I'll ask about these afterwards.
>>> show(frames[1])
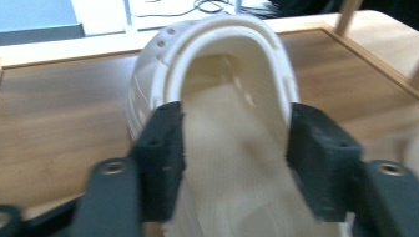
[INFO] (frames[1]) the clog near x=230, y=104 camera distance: 25.3cm
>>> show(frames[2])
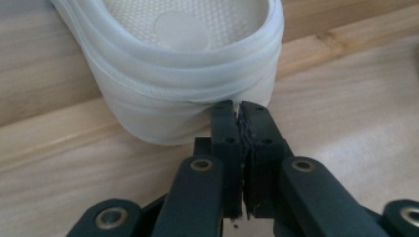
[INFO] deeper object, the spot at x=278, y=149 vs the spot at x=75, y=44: The spot at x=75, y=44
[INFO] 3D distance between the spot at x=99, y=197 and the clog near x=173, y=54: 7.6cm
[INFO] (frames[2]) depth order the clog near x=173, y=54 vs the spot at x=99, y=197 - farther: The spot at x=99, y=197
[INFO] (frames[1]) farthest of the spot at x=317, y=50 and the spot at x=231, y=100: The spot at x=317, y=50
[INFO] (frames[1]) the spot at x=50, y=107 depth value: 25.6cm
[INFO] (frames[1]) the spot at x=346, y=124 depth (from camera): 25.7cm
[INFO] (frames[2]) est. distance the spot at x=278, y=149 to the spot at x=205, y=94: 3.7cm
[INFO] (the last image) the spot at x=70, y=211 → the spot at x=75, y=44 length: 11.1cm
